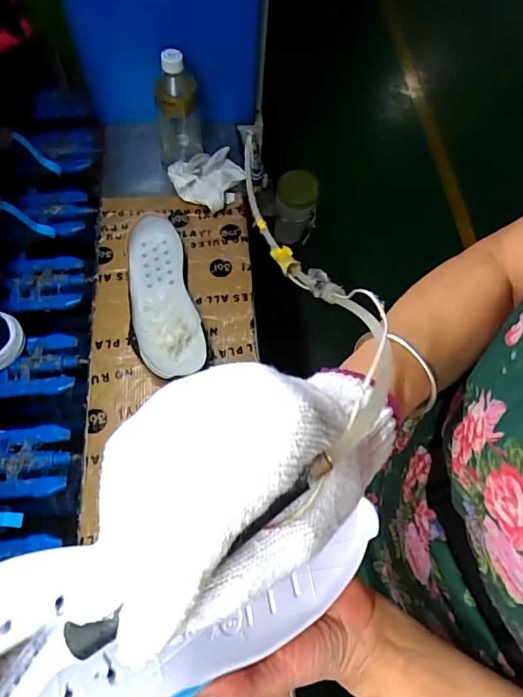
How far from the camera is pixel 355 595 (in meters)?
0.290

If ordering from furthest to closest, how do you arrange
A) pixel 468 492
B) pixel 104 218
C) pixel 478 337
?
1. pixel 104 218
2. pixel 478 337
3. pixel 468 492

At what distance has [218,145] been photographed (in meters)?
0.772

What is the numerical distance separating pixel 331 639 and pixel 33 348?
0.577 m

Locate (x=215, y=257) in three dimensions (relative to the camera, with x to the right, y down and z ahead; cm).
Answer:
(-7.0, -13.9, 72.2)

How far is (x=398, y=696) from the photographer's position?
0.270 m

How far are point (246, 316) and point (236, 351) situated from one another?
56 millimetres

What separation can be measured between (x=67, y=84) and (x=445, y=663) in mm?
935

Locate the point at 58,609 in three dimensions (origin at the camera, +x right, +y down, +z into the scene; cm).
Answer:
(-8.4, 10.7, 19.5)

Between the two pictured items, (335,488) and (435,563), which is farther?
(435,563)

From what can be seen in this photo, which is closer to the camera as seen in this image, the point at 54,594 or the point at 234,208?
the point at 54,594

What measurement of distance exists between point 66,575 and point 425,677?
21.4 cm

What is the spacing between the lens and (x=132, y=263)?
0.690m

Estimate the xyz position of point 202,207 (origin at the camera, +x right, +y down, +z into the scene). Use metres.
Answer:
(-0.093, -0.222, 0.746)

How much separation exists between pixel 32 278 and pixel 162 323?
0.232 metres

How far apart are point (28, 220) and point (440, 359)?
63.5 cm

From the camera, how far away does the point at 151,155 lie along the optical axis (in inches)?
31.13

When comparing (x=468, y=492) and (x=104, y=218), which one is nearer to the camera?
(x=468, y=492)

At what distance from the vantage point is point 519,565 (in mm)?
229

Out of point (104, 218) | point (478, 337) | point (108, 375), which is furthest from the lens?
point (104, 218)

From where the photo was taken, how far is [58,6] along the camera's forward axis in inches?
25.87

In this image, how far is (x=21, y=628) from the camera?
18.6 centimetres

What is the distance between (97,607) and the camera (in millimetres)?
161
